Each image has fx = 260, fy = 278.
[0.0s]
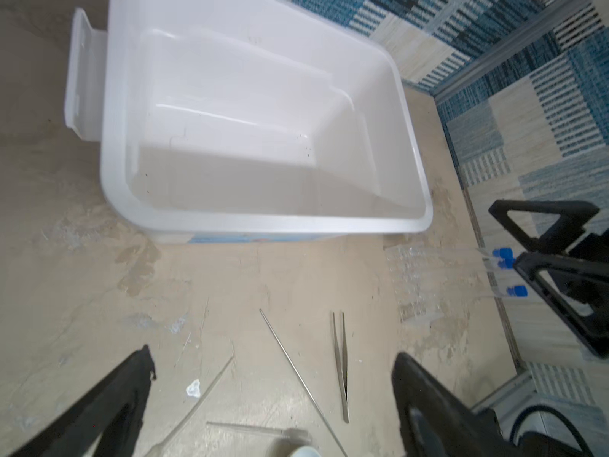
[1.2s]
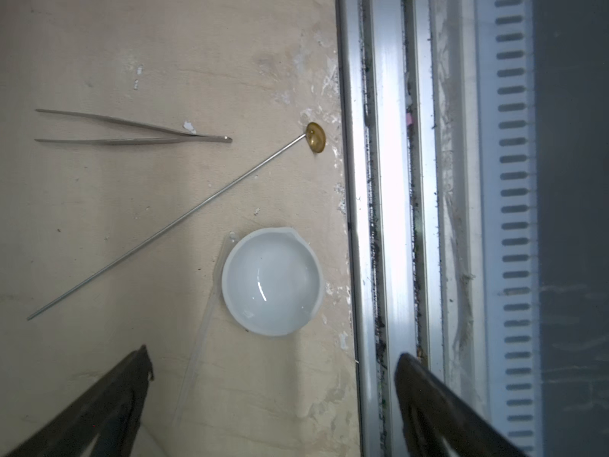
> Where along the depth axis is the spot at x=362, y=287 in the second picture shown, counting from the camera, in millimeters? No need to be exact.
Roughly 197 millimeters.
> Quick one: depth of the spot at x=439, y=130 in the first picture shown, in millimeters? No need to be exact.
Maybe 771 millimeters.
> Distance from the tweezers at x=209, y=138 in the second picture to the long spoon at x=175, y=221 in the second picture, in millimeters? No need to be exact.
About 61 millimeters.
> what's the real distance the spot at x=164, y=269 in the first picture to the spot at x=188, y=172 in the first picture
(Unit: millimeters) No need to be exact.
About 124 millimeters, straight-line.
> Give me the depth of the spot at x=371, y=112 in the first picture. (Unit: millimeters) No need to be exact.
Somewhere near 373 millimeters.
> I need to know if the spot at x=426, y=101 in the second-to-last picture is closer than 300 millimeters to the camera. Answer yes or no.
no
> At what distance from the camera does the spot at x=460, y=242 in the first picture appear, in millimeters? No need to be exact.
Looks like 685 millimeters.
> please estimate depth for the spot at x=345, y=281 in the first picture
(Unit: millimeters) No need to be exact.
449 millimeters from the camera.
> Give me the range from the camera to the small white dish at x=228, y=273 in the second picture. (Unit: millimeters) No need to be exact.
Approximately 162 millimeters.
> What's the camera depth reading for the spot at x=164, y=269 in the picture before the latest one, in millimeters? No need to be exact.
294 millimeters from the camera.
